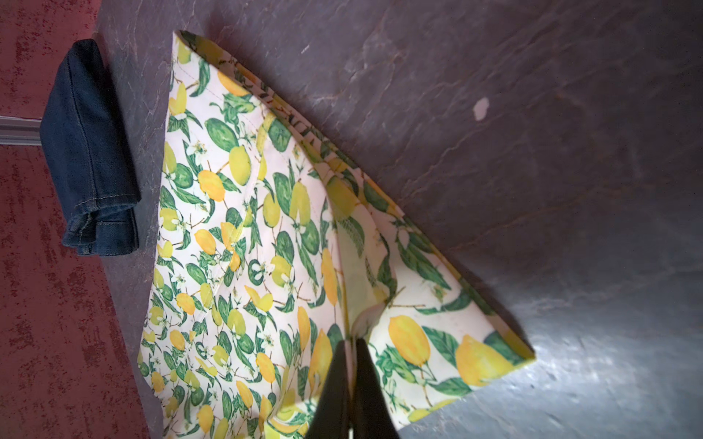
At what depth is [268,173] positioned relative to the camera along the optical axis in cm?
14.7

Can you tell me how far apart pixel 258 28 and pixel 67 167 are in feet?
1.045

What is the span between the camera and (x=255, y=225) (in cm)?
16.9

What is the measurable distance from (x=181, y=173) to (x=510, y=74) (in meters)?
0.219

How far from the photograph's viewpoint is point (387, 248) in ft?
0.387

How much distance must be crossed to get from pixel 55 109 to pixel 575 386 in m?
0.528

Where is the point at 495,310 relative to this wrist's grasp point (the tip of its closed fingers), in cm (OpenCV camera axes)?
(6.5, -1.2, 1.1)

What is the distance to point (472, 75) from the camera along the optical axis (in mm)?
97

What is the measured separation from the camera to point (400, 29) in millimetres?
109

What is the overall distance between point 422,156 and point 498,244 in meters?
0.047

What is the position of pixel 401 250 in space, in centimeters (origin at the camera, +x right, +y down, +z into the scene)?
(2.6, 1.6, 11.6)

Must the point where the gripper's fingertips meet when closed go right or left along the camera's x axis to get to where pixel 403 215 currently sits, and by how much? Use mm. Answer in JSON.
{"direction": "right", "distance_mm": 29}

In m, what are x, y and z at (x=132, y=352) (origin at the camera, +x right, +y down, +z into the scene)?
(-0.390, 0.237, 0.449)

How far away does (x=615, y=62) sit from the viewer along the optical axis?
2.99 inches

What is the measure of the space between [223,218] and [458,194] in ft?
0.541

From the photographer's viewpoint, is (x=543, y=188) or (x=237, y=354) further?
(x=237, y=354)

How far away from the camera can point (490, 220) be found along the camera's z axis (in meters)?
0.101

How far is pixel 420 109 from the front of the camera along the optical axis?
0.109m

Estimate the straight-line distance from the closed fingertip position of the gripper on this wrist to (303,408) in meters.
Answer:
0.078

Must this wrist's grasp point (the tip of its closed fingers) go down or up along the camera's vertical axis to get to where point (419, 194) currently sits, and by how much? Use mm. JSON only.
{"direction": "up", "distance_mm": 59}

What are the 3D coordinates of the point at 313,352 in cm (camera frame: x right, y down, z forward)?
(-1.8, 6.9, 13.1)

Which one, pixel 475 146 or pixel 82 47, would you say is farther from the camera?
pixel 82 47

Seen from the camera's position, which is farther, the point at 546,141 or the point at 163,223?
the point at 163,223

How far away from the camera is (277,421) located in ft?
0.570

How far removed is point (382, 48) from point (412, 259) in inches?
3.65

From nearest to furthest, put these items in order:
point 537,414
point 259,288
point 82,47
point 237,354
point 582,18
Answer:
1. point 582,18
2. point 537,414
3. point 259,288
4. point 237,354
5. point 82,47

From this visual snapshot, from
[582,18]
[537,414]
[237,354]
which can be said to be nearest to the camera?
[582,18]
